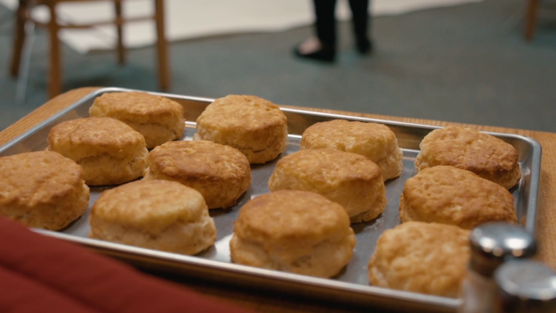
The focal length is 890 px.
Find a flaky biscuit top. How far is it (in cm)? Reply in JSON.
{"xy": [292, 219], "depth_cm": 55.9}
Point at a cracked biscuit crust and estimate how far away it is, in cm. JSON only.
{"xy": [153, 217], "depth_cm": 56.7}
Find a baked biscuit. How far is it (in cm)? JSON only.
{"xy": [293, 234], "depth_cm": 54.7}
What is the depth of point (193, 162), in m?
0.662
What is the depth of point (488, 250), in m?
0.425
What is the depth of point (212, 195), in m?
0.652
